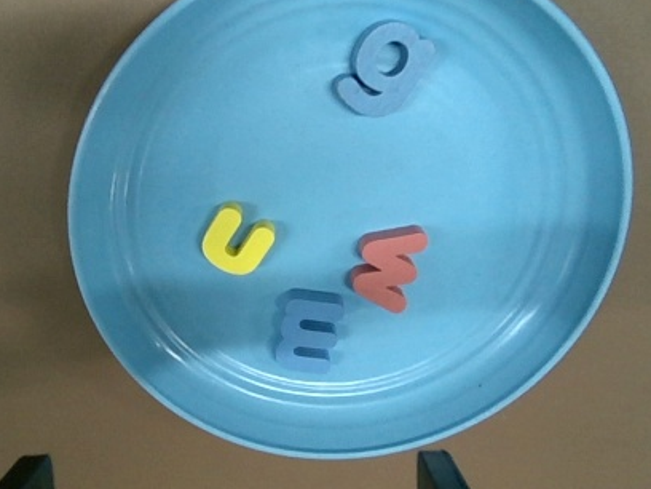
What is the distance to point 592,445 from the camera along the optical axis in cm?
30.5

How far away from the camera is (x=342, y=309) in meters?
0.248

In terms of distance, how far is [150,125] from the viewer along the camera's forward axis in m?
0.211

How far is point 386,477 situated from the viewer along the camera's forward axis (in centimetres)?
30.2

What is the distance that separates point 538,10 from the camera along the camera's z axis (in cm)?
19.3

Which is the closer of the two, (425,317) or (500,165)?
(500,165)

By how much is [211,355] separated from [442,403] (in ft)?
0.325

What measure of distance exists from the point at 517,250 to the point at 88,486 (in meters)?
0.223

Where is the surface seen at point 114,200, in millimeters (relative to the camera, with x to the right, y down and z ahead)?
(-76, -16, 216)

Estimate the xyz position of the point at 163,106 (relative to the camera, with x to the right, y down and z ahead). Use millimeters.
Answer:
(-56, -48, 209)

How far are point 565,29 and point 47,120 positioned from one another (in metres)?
0.176

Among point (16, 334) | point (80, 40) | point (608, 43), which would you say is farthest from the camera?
point (16, 334)

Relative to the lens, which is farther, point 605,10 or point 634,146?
point 634,146

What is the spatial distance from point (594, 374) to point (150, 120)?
8.72 inches

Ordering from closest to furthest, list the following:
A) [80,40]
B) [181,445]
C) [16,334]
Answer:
[80,40]
[16,334]
[181,445]

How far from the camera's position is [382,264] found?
0.786 feet

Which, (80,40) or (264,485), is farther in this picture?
(264,485)

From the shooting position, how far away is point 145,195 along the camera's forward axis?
223mm

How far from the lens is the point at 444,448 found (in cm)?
29.7

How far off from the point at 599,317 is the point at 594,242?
0.175ft

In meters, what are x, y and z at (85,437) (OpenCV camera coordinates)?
(-0.110, 0.088, 0.274)

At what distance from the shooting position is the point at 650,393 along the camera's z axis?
29.5 centimetres
